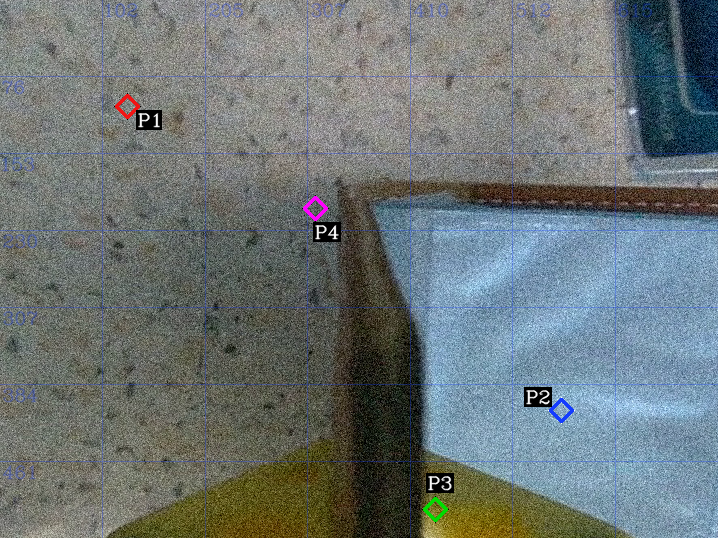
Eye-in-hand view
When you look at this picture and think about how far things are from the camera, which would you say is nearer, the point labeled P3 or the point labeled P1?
the point labeled P3
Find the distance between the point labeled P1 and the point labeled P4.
about 3.9 cm
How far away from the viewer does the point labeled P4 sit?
about 12.4 cm
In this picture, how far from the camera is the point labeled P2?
about 12.7 cm
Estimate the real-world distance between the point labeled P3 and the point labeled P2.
about 6.3 cm
